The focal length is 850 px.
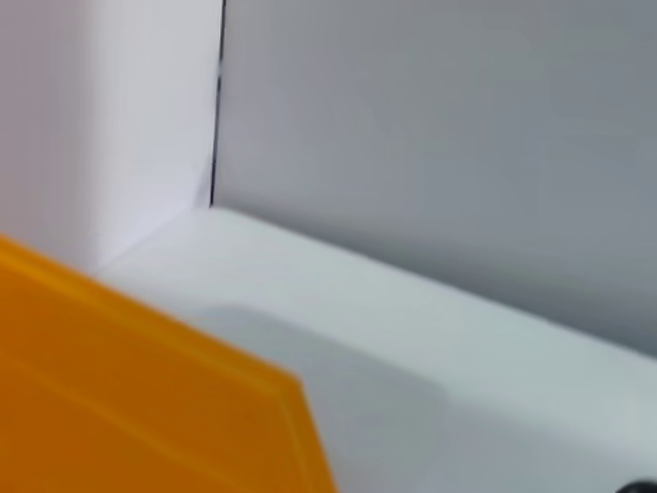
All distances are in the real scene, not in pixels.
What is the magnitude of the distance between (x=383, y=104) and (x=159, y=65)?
0.168 meters

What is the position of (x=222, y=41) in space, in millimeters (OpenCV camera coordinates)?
(-83, -161, 686)

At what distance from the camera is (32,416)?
43.1cm

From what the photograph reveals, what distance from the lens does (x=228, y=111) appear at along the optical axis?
0.713 metres

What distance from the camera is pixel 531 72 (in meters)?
0.607

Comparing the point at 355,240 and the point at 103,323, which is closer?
the point at 103,323

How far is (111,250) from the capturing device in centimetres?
63.0

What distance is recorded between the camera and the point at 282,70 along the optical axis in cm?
68.0

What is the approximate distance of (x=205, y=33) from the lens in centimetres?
65.8

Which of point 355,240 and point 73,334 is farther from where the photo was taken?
point 355,240

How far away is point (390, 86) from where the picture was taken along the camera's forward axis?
651 millimetres

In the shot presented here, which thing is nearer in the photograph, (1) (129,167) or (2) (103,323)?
(2) (103,323)

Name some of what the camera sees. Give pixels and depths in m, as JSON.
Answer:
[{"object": "trash can", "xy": [103, 417], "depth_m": 0.406}]

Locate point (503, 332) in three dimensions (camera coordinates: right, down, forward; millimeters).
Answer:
(129, 63, 627)

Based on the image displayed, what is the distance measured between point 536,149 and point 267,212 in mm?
238

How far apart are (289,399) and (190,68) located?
0.370m

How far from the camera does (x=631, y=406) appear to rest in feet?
1.864

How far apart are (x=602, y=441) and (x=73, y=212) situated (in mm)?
372
